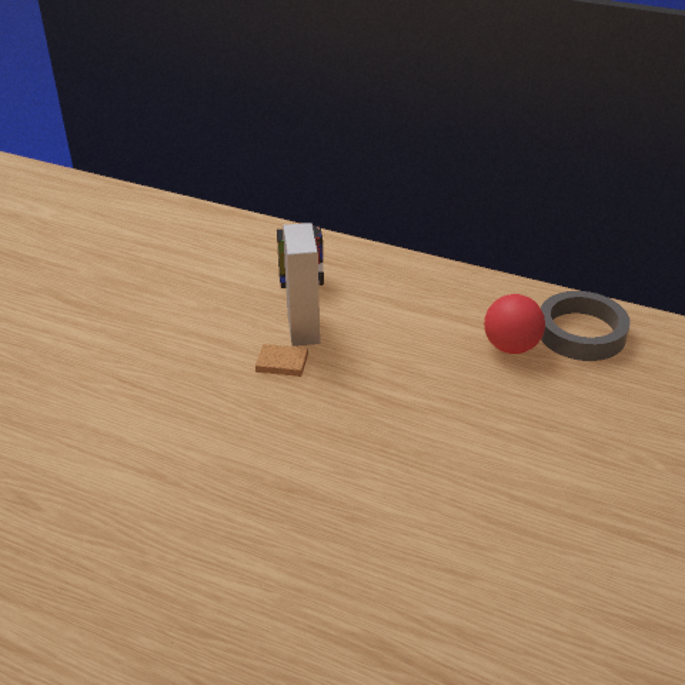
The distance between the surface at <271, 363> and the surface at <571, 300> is 36.1 centimetres.
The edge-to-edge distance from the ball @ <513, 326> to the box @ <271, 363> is 19.8 centimetres.
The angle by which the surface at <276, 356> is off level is 0 degrees.
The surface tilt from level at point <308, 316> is 90 degrees.
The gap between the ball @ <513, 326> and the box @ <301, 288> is 18.4 centimetres.
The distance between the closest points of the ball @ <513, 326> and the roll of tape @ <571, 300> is 0.6 centimetres.
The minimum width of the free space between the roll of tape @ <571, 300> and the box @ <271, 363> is 26.6 centimetres.
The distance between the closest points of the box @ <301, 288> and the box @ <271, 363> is 1.1 centimetres.
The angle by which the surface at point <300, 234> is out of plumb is 90 degrees.
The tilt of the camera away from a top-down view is 51 degrees.
